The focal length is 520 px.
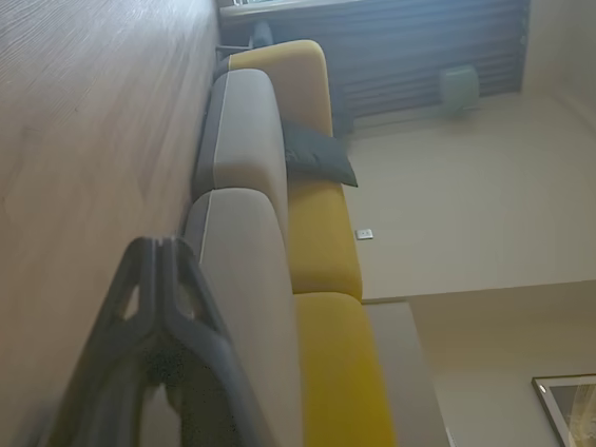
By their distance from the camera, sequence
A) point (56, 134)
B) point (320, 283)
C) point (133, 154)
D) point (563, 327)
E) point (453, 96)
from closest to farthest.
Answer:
point (56, 134) → point (133, 154) → point (320, 283) → point (563, 327) → point (453, 96)

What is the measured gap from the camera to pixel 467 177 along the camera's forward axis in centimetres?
346.6

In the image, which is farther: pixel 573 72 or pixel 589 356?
pixel 573 72

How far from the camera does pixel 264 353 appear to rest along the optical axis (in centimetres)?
137.9

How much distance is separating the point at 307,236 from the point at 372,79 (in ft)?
6.32

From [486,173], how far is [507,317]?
1.00 m

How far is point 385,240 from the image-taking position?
3.06m

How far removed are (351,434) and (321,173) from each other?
1.49 metres

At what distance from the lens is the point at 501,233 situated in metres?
3.06

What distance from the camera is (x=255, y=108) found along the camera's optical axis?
2.52m

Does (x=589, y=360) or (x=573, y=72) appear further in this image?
(x=573, y=72)

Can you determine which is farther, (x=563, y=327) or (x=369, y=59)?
(x=369, y=59)

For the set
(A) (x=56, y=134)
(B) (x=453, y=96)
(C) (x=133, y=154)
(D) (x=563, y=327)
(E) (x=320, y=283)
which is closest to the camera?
(A) (x=56, y=134)

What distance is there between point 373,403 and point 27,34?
161.5 cm

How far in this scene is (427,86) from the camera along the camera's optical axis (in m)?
4.10

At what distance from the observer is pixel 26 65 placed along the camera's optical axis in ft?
2.95

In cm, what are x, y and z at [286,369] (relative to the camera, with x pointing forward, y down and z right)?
(151.2, 41.2, -4.1)

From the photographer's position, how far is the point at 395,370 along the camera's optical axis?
234.6 cm

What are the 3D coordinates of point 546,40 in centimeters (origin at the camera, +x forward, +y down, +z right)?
(400.0, -129.5, 171.2)

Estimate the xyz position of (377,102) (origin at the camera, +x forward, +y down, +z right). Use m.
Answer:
(4.132, -0.926, 0.579)

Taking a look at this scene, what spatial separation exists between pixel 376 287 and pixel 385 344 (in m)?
0.39

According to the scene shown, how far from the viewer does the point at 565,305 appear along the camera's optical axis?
2829 mm

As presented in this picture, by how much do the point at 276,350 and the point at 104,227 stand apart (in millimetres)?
572
